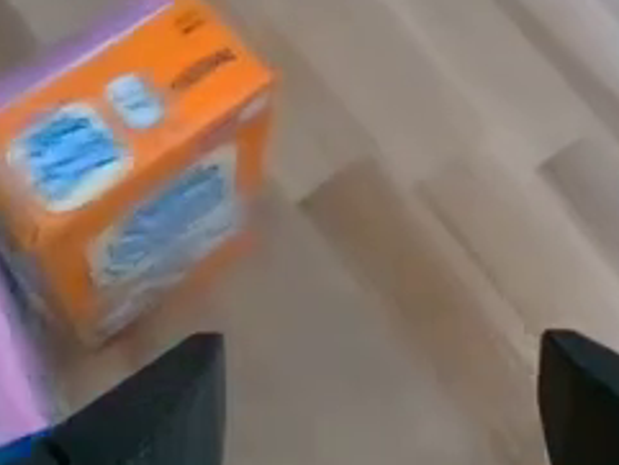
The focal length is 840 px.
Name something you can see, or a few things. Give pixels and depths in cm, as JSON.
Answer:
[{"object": "orange cardboard box", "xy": [132, 155], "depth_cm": 19.2}]

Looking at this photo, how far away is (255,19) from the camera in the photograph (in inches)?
13.99

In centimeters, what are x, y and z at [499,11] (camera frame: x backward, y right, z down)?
(-37.4, 8.6, -10.0)

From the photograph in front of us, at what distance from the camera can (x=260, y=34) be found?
0.353m

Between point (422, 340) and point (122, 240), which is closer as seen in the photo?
point (122, 240)

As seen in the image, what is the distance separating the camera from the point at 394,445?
11.86 inches

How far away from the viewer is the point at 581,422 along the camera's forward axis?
0.091 metres

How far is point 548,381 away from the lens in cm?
10.2

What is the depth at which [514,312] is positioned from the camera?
0.325 metres

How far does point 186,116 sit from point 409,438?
0.161 m

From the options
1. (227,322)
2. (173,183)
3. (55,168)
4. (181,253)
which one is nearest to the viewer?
(55,168)

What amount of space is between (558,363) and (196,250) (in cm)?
19.3

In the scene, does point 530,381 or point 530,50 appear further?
point 530,50

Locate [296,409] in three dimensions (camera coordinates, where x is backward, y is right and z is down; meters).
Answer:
(-0.301, -0.004, 0.064)

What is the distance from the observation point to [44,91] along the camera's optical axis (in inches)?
7.55

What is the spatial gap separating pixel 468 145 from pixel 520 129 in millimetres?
25

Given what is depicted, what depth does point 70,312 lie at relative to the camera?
0.237 meters

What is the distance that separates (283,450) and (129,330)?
70 millimetres
